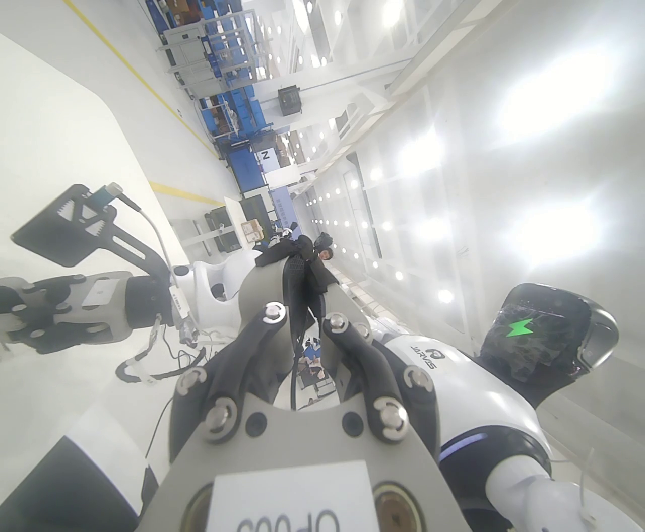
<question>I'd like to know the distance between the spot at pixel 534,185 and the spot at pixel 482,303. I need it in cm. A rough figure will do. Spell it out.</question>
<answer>Two hundred eleven centimetres</answer>
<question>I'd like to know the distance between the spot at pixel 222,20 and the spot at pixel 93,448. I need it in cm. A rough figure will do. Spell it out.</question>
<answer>Five hundred ninety-seven centimetres</answer>
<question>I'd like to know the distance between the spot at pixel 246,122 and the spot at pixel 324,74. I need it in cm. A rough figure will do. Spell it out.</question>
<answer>One hundred ninety-five centimetres</answer>
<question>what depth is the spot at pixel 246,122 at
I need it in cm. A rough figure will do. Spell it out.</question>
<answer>Five hundred fifteen centimetres</answer>
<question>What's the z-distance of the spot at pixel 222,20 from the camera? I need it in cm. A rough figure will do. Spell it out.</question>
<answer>Three hundred ninety-nine centimetres</answer>
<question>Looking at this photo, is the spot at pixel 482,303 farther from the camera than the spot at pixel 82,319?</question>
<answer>Yes</answer>
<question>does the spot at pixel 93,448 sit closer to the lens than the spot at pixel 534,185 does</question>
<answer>Yes</answer>
